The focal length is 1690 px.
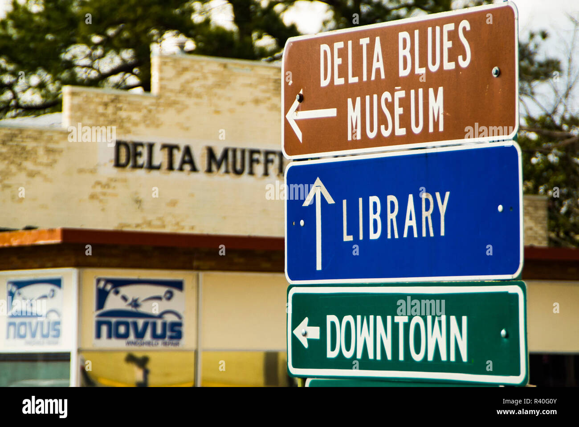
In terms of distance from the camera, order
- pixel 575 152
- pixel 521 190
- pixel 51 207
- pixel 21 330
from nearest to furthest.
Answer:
1. pixel 521 190
2. pixel 21 330
3. pixel 51 207
4. pixel 575 152

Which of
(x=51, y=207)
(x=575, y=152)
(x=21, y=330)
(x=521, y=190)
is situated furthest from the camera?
(x=575, y=152)

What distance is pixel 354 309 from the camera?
720 cm

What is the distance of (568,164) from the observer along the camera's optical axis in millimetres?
52406

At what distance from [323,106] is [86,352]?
595 inches

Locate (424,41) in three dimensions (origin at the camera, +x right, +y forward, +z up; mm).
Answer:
(583, 7293, 743)

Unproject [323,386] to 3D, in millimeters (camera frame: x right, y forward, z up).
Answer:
(147, 7270, -746)

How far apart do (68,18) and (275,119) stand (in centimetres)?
2074

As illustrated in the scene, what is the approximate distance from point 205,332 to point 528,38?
29143 mm

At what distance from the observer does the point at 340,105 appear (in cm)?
766

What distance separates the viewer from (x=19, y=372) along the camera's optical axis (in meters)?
23.4

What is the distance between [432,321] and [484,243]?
418mm

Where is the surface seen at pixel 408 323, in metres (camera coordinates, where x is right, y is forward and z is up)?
(0.48, 6.90, -0.45)

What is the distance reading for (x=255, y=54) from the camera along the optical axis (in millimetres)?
49906

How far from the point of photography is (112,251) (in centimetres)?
2295

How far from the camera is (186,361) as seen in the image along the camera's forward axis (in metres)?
23.6

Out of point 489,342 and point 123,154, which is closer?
point 489,342

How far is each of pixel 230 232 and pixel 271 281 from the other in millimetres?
7793

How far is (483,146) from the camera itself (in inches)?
266

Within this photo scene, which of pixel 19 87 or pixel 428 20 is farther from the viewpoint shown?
pixel 19 87

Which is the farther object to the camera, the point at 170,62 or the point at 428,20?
the point at 170,62

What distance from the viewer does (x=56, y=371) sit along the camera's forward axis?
891 inches

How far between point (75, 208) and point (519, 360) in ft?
79.9
